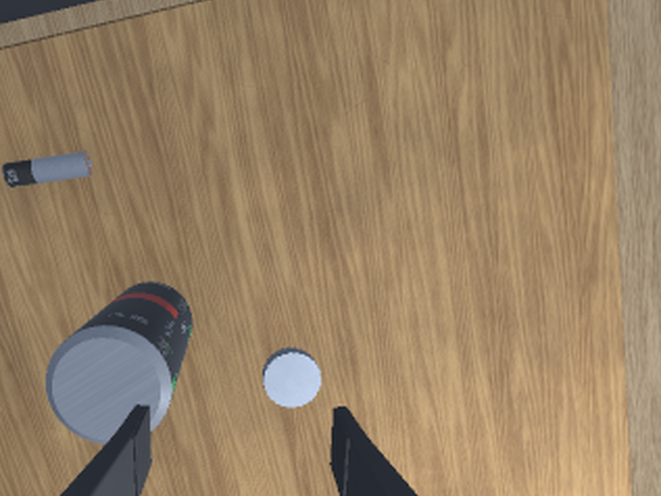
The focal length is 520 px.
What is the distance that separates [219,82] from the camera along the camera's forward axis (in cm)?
32.7

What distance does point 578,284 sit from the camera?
1.253 feet

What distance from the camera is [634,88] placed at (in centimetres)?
131.8

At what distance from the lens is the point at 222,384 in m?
0.341

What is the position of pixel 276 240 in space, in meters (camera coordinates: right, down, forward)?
(-0.038, -0.003, 0.341)

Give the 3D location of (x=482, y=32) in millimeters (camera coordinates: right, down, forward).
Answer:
(84, -123, 355)

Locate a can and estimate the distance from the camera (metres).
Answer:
(119, 361), 0.198 metres

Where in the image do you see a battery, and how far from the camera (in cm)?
(46, 169), 29.7 cm

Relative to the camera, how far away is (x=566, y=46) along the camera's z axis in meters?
0.366

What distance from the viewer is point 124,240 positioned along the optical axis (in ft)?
1.055

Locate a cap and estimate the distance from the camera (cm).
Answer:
(290, 378), 33.6 cm

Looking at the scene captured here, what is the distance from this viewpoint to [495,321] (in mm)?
373

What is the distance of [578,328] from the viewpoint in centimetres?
38.5
